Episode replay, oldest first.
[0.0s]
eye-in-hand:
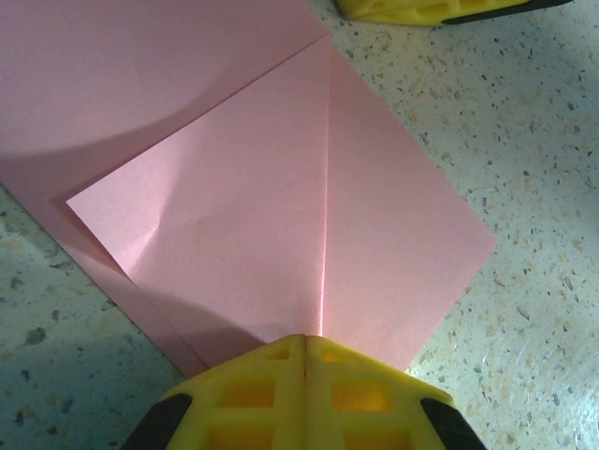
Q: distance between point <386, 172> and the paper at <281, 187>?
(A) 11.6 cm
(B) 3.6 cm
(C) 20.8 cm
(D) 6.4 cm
B
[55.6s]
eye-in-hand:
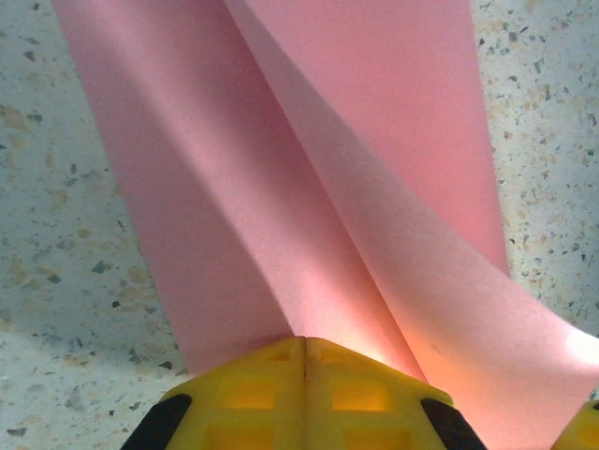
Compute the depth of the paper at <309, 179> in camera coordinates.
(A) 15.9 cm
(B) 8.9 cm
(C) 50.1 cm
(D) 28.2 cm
B
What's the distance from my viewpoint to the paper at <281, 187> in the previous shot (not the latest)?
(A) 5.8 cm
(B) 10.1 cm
B
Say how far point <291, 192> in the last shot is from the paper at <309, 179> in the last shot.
0.6 cm
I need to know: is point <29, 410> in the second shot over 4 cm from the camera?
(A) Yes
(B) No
A
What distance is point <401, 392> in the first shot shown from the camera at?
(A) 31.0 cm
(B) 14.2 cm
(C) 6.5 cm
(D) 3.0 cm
C
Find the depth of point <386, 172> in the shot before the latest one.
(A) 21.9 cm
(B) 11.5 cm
B
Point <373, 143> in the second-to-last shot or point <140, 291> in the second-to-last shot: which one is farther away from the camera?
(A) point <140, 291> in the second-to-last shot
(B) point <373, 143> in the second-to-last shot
B
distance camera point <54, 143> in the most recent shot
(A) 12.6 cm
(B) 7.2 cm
B
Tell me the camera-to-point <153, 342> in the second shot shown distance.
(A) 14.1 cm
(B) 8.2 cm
B
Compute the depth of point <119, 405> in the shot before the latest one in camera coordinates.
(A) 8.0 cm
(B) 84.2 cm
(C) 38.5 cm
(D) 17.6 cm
A
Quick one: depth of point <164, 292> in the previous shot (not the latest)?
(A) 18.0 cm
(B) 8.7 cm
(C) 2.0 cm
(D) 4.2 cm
B
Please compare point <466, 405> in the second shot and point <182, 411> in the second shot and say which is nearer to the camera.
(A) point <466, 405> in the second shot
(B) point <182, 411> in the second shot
B
